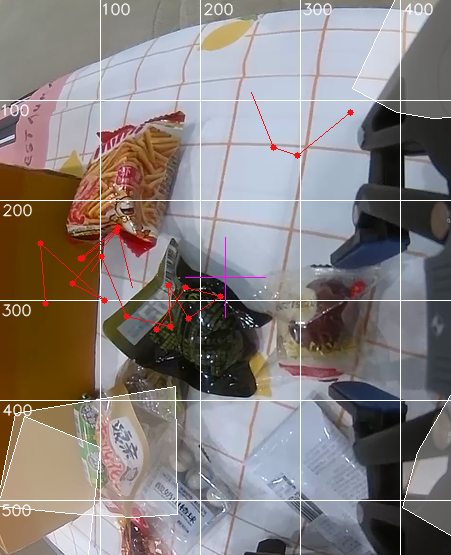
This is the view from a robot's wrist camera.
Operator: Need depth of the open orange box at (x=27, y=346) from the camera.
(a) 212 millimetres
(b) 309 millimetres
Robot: a
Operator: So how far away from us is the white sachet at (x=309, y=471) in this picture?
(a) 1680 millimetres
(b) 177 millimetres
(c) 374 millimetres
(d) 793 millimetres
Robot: b
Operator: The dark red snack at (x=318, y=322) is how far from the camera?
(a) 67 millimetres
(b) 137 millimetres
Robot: b
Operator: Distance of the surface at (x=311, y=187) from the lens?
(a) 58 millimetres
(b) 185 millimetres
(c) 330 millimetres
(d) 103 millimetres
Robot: b
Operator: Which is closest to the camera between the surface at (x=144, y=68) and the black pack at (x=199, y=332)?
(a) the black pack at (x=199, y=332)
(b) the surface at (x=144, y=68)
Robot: a
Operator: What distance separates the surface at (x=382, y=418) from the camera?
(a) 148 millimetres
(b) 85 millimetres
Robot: b
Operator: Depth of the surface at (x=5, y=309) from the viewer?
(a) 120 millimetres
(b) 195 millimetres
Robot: b
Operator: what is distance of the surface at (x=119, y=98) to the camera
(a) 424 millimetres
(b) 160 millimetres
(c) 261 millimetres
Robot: c
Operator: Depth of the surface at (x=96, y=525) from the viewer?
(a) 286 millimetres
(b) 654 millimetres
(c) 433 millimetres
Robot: a
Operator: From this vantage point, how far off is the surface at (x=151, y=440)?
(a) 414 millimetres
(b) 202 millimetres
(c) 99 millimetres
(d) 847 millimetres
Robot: b
